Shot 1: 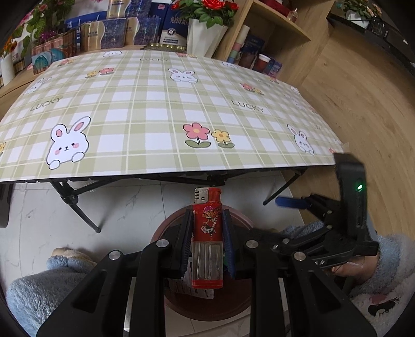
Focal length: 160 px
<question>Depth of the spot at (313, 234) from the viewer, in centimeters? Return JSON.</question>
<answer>{"answer_cm": 13}</answer>
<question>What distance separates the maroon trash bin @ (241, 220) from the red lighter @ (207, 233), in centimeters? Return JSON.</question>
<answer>{"answer_cm": 26}</answer>
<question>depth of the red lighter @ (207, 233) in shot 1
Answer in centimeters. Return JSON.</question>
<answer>{"answer_cm": 11}</answer>
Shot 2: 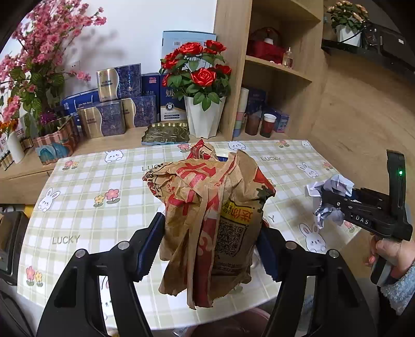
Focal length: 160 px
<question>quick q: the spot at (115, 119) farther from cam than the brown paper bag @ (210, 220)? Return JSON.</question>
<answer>{"answer": true}</answer>
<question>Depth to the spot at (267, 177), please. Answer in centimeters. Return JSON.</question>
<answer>{"answer_cm": 49}</answer>
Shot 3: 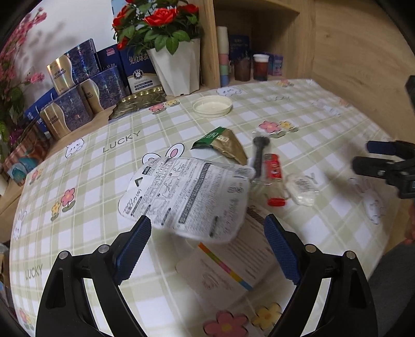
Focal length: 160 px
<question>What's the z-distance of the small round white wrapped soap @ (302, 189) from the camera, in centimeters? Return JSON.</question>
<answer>{"answer_cm": 17}</answer>
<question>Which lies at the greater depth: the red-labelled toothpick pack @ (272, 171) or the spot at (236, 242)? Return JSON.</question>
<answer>{"answer": "red-labelled toothpick pack @ (272, 171)"}</answer>
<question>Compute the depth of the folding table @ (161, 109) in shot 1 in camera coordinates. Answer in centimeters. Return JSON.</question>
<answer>{"answer_cm": 25}</answer>
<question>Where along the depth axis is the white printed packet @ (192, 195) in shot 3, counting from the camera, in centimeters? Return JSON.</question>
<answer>{"answer_cm": 17}</answer>
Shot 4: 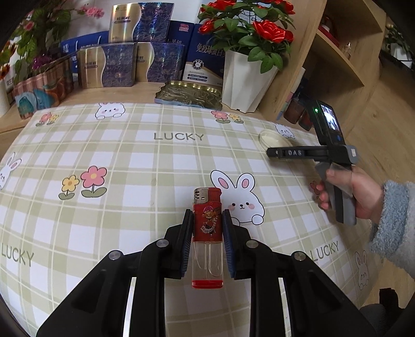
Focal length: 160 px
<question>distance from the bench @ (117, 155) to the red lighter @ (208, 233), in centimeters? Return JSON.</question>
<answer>{"answer_cm": 19}</answer>
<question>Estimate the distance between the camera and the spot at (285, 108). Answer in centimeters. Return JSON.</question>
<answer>{"answer_cm": 52}</answer>
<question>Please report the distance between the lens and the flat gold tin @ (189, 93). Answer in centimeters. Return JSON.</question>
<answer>{"answer_cm": 50}</answer>
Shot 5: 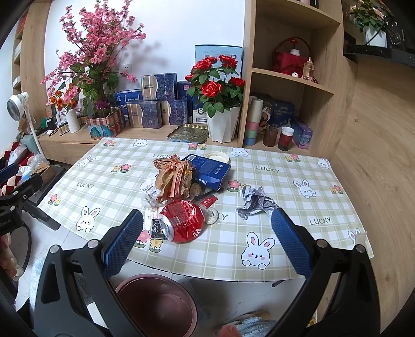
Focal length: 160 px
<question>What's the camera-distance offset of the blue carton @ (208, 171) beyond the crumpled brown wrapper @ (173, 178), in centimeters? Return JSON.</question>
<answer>{"answer_cm": 9}</answer>
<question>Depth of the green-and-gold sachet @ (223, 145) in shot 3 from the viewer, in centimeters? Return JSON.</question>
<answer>{"answer_cm": 20}</answer>
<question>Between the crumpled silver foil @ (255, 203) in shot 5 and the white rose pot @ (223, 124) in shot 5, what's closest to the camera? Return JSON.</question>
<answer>{"answer": "crumpled silver foil"}</answer>
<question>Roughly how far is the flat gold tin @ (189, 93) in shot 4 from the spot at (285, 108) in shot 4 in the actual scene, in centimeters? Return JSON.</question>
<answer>{"answer_cm": 36}</answer>
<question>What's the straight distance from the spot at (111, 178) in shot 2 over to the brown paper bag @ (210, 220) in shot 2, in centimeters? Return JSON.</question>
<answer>{"answer_cm": 43}</answer>
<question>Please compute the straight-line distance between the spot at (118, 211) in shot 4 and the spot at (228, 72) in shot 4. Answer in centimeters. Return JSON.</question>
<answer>{"answer_cm": 46}</answer>
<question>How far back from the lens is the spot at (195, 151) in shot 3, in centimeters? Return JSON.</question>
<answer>{"answer_cm": 25}</answer>
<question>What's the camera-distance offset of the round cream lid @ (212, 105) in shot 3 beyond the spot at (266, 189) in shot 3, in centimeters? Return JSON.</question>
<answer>{"answer_cm": 17}</answer>
